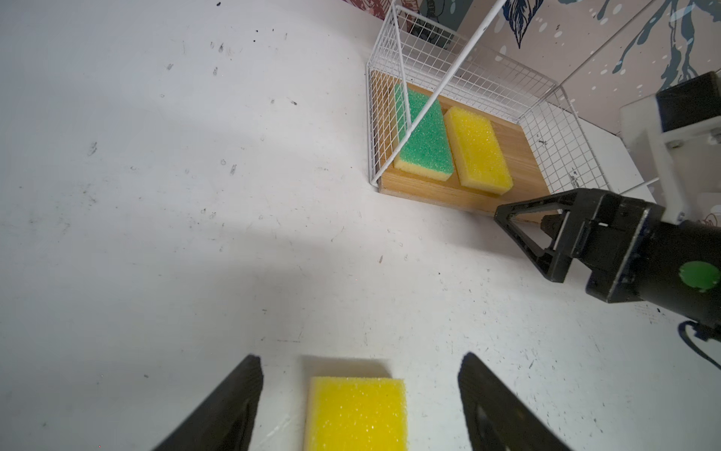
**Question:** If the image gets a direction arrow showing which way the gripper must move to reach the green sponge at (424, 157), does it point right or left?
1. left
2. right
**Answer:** 2

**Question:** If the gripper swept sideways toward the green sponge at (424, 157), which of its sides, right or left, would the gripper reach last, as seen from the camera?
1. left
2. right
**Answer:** 2

